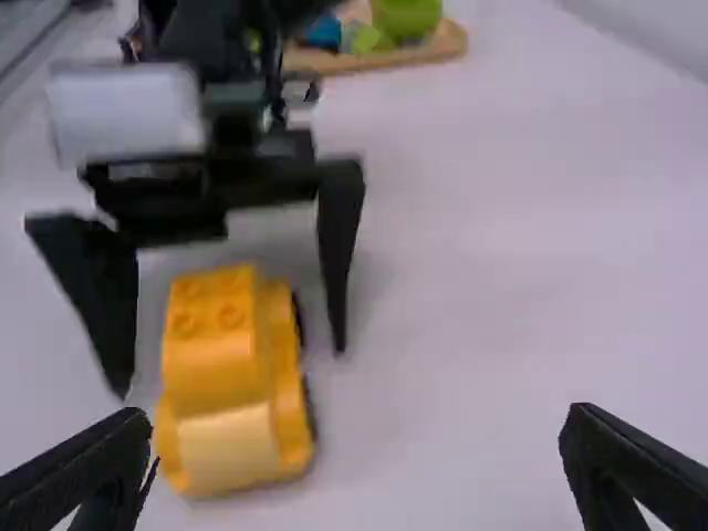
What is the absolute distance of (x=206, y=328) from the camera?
158 millimetres

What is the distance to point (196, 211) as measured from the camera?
213mm

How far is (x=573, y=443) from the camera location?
9.0 centimetres

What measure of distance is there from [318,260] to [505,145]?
0.18 meters

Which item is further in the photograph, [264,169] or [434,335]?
[434,335]

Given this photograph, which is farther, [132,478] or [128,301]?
[128,301]

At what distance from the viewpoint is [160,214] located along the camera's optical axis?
21.0cm

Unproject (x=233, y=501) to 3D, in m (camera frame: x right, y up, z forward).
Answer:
(-0.048, -0.090, 0.168)

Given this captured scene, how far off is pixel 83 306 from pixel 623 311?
25.3 cm

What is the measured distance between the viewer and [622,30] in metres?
0.50

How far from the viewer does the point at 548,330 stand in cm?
21.5

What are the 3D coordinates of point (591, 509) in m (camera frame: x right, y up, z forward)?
(0.046, -0.046, 0.083)

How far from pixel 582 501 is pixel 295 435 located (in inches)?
3.87

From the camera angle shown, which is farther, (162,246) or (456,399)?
(162,246)

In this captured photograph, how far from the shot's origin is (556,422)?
18.3cm

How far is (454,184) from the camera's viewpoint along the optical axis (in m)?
0.30

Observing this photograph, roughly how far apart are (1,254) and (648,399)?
37.8cm

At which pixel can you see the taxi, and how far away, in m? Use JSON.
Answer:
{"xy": [226, 382], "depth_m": 0.150}
